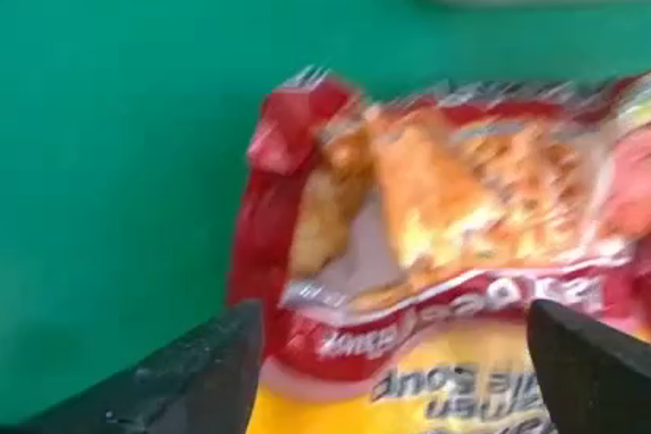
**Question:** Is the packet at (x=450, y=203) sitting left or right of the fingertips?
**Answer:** right

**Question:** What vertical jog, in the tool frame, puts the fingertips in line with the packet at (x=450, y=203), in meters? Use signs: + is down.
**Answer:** -0.024

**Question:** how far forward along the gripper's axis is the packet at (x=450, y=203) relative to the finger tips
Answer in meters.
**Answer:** 0.007

